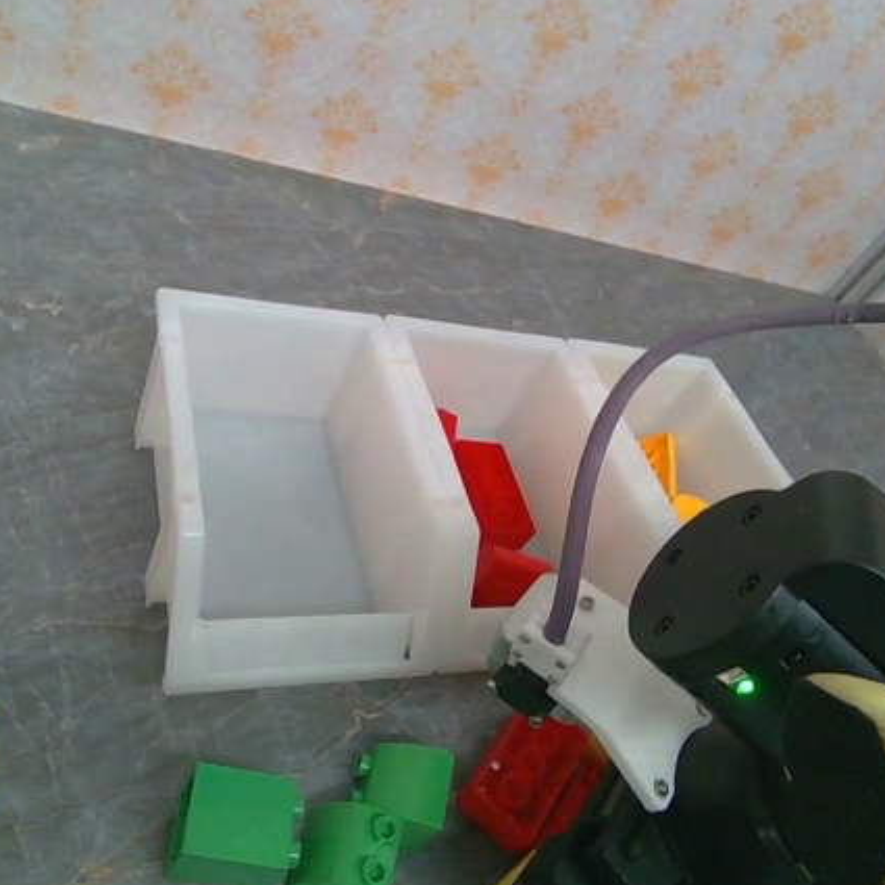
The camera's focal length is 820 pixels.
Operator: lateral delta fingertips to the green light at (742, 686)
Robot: Best guess: 3.5 inches right.
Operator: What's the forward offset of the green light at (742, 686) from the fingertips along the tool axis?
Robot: That'd be 3.2 inches.
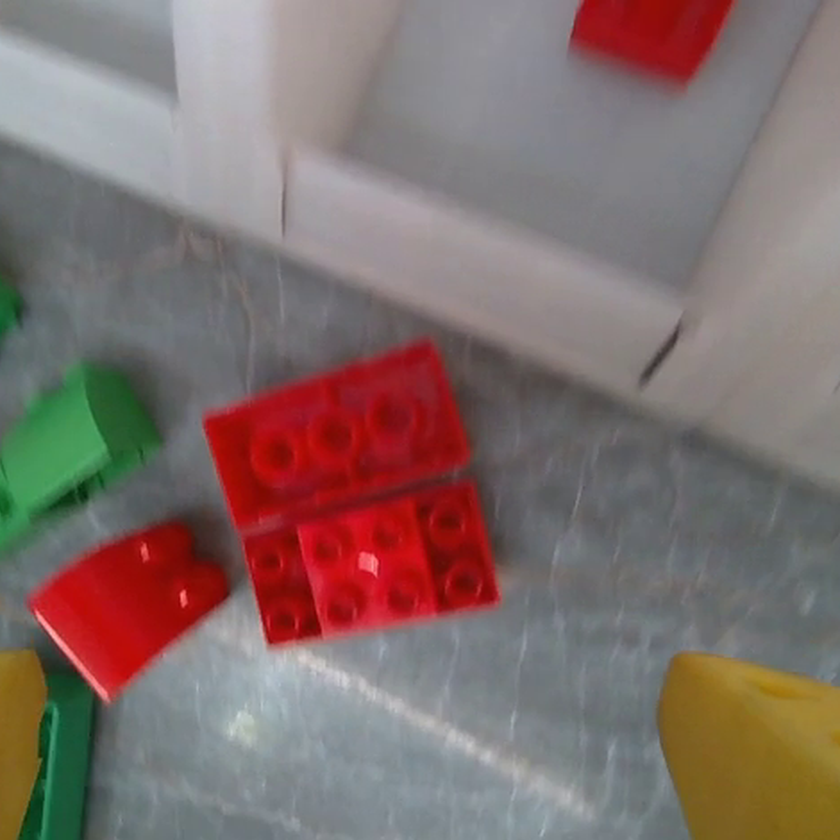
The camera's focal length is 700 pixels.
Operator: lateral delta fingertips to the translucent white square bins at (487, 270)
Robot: Best guess: 1.2 inches right.
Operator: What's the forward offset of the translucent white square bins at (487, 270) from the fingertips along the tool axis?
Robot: That'd be 3.4 inches.
